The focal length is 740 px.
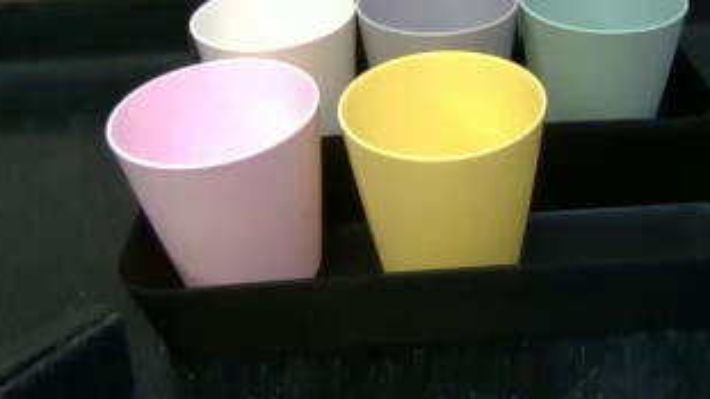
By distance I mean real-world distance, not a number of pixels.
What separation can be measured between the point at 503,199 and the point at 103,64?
35.9 cm

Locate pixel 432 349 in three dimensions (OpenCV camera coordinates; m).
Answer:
(0.031, 0.058, 0.291)

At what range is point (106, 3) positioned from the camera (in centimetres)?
50.3

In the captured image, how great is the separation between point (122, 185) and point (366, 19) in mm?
161

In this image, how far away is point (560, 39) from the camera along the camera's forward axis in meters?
0.311

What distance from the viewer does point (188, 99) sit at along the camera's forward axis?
0.302 m

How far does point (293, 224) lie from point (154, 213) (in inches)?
1.92

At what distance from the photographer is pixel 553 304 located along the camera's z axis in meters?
0.272

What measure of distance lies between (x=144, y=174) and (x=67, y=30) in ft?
1.003

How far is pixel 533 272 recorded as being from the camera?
0.261m

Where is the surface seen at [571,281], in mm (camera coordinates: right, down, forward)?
(79, 30, 264)

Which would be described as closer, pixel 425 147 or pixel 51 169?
pixel 425 147

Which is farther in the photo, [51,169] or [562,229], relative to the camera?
[51,169]

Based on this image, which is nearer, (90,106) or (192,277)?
(192,277)

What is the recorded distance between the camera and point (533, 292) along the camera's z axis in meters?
0.269

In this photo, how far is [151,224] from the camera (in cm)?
30.6

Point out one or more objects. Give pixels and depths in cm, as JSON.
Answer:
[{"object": "pink cup", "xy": [218, 172], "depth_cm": 25.1}, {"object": "black tray", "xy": [688, 240], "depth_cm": 31.7}]

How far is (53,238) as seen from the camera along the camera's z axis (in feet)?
1.230
